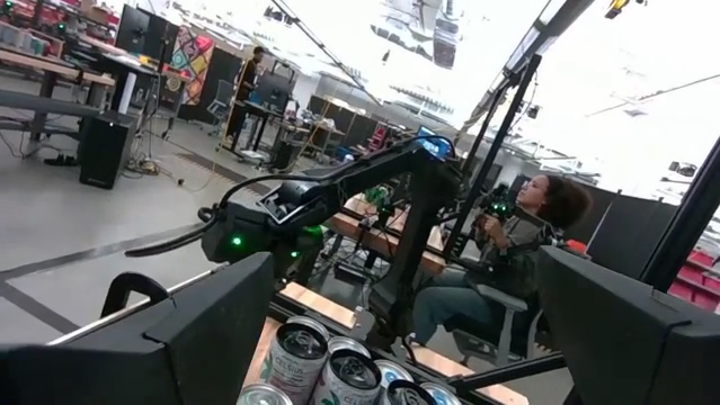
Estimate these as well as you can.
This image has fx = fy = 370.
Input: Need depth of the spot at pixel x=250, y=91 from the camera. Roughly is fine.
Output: About 19 feet
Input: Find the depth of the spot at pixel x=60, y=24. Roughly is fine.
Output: About 11 feet
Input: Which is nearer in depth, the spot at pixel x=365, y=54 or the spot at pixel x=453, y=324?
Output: The spot at pixel x=453, y=324
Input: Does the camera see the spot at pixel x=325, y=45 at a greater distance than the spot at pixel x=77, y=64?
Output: Yes
